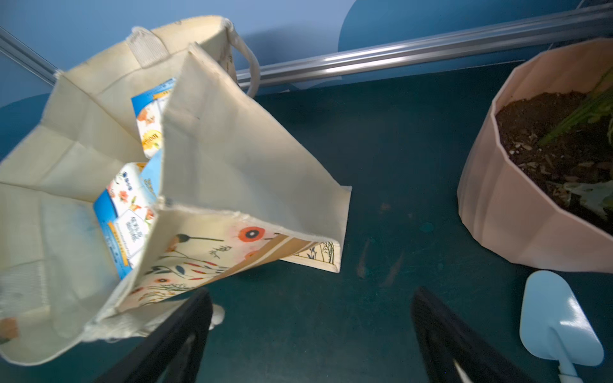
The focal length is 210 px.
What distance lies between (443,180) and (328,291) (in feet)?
0.860

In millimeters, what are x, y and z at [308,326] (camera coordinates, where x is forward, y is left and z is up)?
(326, -5, -201)

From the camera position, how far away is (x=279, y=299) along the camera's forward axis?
1.155 ft

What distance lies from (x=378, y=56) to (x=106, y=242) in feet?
1.685

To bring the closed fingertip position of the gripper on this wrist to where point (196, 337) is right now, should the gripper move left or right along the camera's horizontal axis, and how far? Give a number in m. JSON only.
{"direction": "left", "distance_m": 0.048}

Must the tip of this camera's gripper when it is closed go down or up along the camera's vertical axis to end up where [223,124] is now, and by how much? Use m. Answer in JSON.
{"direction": "up", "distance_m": 0.100}

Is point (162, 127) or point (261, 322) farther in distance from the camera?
point (261, 322)

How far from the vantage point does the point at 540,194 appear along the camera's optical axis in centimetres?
16.8

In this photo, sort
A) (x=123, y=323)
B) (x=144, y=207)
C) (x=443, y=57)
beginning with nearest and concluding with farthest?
(x=123, y=323) → (x=144, y=207) → (x=443, y=57)

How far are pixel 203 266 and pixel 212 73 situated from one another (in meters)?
0.160

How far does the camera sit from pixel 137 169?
25.1 centimetres

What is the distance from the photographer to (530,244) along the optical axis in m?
0.217

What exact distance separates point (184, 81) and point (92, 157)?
0.199 metres

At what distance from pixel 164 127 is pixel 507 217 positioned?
12.58 inches

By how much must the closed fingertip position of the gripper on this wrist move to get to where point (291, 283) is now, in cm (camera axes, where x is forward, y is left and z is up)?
(26.3, 2.4, -10.4)

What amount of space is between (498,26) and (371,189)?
1.098ft

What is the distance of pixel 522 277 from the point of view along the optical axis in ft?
0.950

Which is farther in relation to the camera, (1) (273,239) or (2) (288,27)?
(2) (288,27)

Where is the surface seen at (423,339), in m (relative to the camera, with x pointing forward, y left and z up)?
(0.082, -0.045, -0.055)

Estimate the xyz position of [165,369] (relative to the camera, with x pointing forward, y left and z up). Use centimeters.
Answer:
(8.1, 5.3, -6.5)

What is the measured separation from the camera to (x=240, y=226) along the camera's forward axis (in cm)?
17.1

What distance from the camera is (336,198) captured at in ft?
1.217

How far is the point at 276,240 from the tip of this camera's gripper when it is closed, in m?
0.128

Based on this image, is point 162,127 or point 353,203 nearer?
point 162,127

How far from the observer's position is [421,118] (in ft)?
1.427

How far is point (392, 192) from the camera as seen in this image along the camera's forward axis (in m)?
0.384

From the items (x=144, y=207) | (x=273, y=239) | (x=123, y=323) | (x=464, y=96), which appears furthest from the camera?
(x=464, y=96)
